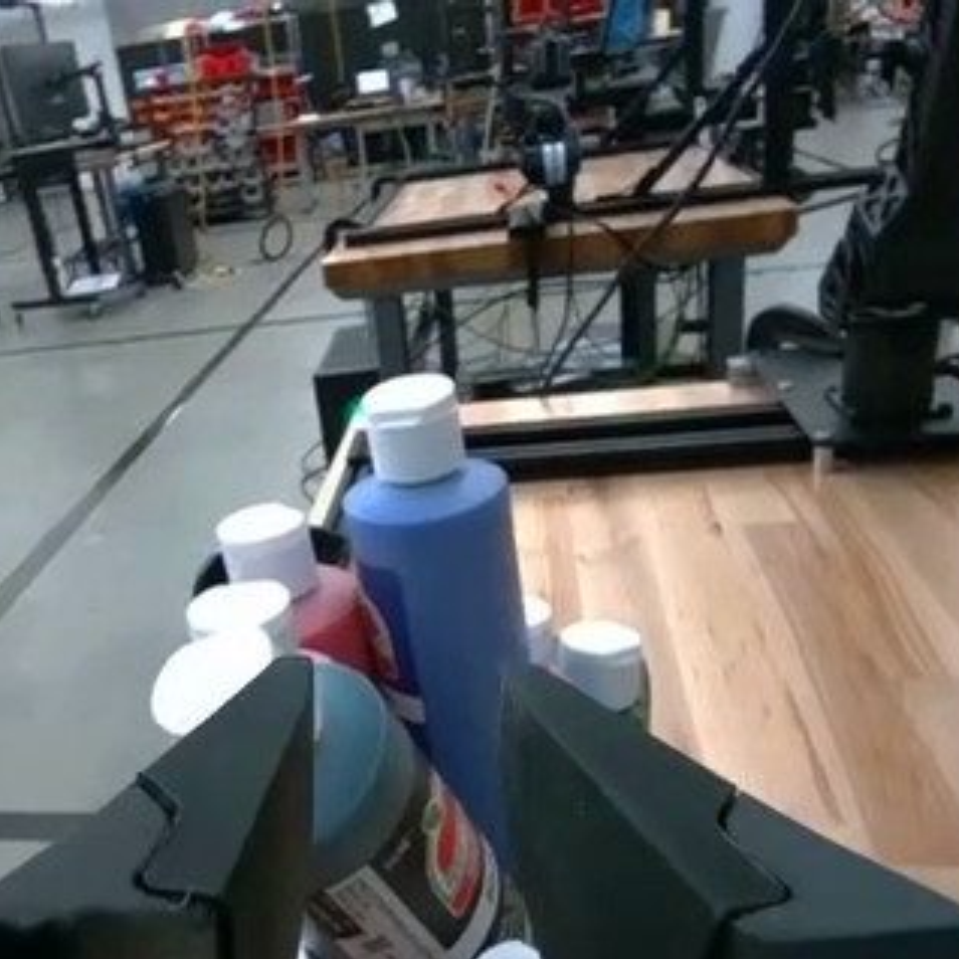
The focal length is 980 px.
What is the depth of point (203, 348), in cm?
484.3
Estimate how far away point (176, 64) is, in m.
5.863
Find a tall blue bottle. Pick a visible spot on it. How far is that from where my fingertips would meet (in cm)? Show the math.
Where the fingertips would meet: at (425, 721), depth ≈ 11.0 cm
Tall blue bottle: at (426, 514), depth ≈ 27.5 cm
Forward = object depth - fingertip depth = 27.5 - 11.0 = 16.5 cm
Right of the fingertips ≈ 1.6 cm
Down from the fingertips ≈ -2.9 cm
Distance = sqrt(forward^2 + right^2 + down^2) = sqrt(16.5^2 + 1.6^2 + (-2.9)^2) = 16.8 cm
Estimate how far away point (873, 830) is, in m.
0.371
